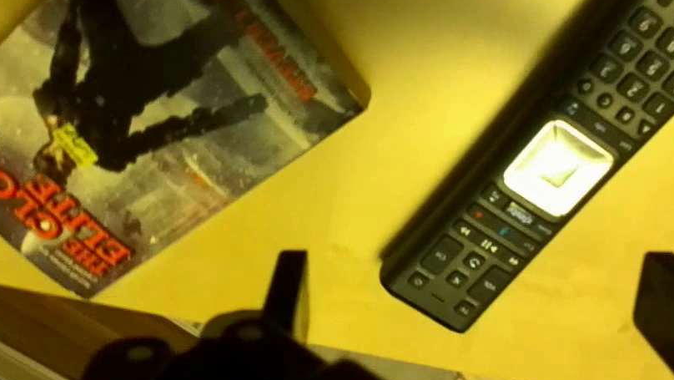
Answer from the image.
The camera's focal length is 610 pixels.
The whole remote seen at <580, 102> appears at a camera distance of 22.1 centimetres.
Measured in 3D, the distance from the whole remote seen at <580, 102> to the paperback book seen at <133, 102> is 16.9 centimetres.
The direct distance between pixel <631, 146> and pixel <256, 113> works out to 14.2 centimetres.
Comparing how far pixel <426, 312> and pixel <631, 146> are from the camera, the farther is pixel <426, 312>.
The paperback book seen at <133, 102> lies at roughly 24.4 centimetres from the camera.
